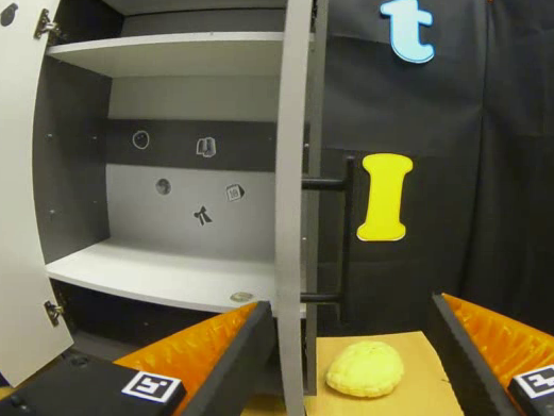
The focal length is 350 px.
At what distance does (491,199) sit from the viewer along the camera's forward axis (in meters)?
0.954

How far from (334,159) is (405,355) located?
2.255 feet

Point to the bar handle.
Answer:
(349,237)

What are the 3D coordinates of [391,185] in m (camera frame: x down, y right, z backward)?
(-0.075, 0.361, -1.028)

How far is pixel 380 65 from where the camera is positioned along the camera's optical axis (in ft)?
3.097

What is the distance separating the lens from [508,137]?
86.2 centimetres

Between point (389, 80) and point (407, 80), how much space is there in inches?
2.46

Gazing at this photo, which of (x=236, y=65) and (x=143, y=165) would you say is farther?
(x=143, y=165)

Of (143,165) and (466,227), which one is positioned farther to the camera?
(466,227)

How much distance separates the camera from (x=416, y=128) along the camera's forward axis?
983 millimetres

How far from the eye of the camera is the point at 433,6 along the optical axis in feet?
2.921

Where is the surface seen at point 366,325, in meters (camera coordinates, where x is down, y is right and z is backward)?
(0.489, 0.296, -1.137)

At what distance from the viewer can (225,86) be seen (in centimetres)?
72.2

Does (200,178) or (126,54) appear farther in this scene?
(200,178)

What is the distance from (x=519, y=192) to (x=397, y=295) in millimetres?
572

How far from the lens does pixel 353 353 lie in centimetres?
71.2

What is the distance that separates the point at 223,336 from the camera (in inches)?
5.07

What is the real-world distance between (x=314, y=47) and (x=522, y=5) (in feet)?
3.050
